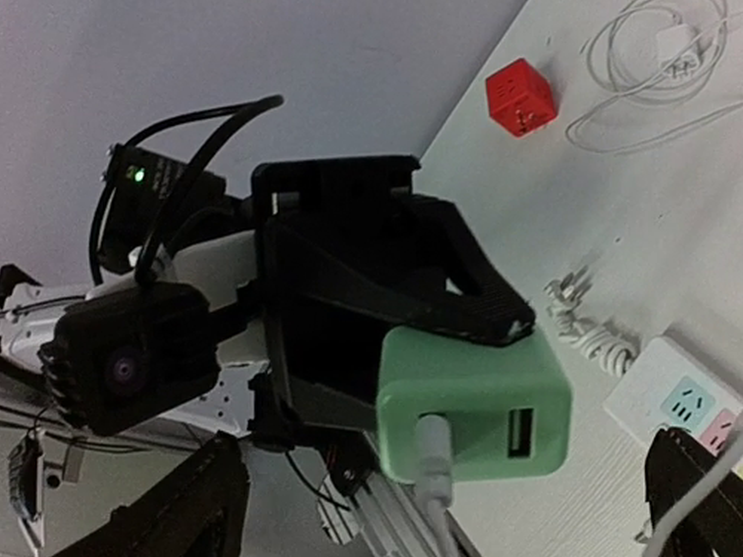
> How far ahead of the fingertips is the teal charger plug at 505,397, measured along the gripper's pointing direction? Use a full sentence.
In the gripper's forward direction, the gap from the tips to the teal charger plug at 505,397 measures 0.9 cm.
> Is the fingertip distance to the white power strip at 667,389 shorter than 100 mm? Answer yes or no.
No.
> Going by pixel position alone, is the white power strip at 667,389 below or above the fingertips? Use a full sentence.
The white power strip at 667,389 appears above the fingertips in the 2D image.
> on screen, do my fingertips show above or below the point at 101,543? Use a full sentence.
In the 2D image, the fingertips are above the point at 101,543.
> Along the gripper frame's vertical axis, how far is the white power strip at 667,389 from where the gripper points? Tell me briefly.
The gripper should go 19.6 cm down.
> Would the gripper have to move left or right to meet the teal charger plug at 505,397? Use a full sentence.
With the gripper as reference, the teal charger plug at 505,397 sits to the right.
